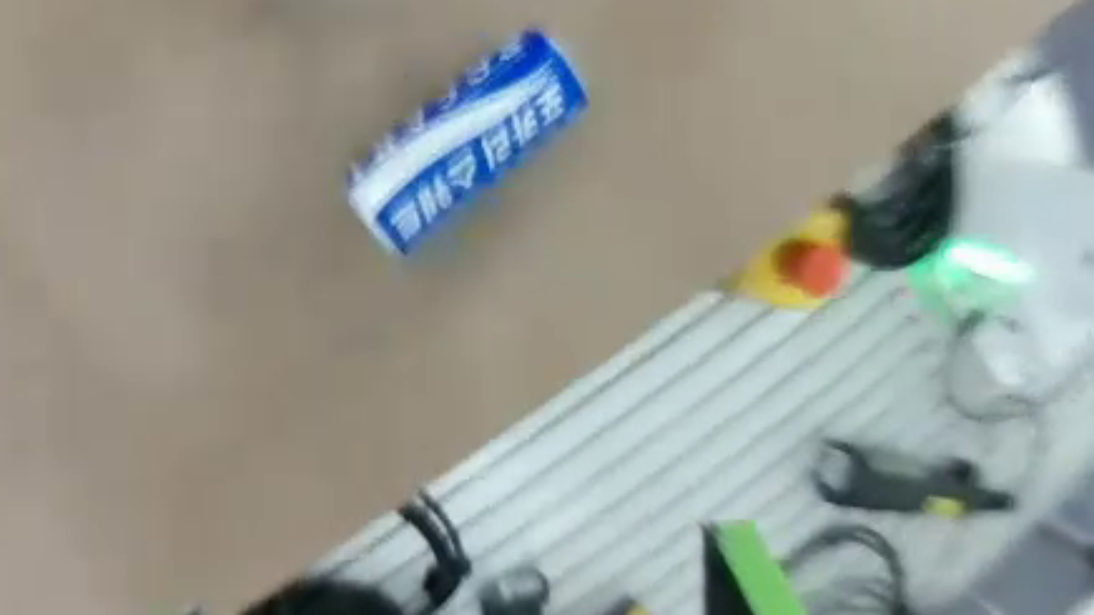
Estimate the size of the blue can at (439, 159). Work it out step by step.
True span: about 13.5 cm
Endpoints: (363, 221), (565, 59)
Apparent span = sqrt((565 - 363)^2 + (221 - 59)^2) = 259 px
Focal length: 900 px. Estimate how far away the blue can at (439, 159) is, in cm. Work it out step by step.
Distance = focal length * true span / apparent span = 900 * 13.5 / 259 = 46.9 cm
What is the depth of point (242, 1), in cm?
45.6
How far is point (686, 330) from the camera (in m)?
0.672
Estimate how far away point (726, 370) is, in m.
0.680
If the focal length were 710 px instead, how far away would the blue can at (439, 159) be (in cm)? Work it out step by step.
Distance = focal length * true span / apparent span = 710 * 13.5 / 259 = 37.0 cm
